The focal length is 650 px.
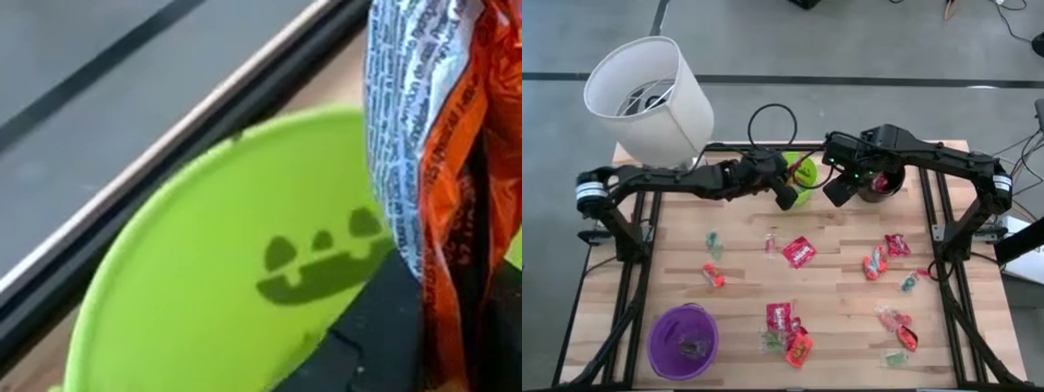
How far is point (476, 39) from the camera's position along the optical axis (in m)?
0.078

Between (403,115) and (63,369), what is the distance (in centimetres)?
25.7

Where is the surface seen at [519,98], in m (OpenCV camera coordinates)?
(0.033, -0.013, 0.079)

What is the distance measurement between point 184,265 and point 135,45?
161.5cm

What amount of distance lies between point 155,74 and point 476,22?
1.634 m

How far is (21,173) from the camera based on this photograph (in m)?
1.553

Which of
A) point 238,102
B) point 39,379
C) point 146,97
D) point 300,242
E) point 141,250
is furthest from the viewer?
point 146,97

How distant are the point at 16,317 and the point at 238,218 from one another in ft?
0.441

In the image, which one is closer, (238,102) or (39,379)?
(39,379)

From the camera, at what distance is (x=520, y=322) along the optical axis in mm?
74

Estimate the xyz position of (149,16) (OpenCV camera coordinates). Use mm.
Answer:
(-291, -481, 1804)

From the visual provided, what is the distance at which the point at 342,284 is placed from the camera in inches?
10.49

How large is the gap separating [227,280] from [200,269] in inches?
0.68

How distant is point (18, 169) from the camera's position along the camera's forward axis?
5.129 feet

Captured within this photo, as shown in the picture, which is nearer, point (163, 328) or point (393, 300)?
point (393, 300)

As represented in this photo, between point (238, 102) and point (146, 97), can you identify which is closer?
point (238, 102)

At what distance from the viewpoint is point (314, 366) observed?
0.224 ft

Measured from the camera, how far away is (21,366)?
1.009 feet

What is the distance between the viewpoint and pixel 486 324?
80 millimetres

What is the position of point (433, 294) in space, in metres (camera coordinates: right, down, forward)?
(0.022, 0.013, 0.082)

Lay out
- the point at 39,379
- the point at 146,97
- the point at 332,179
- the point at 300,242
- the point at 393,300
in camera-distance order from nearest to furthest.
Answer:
the point at 393,300 < the point at 332,179 < the point at 300,242 < the point at 39,379 < the point at 146,97

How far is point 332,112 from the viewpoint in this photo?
20.3 centimetres
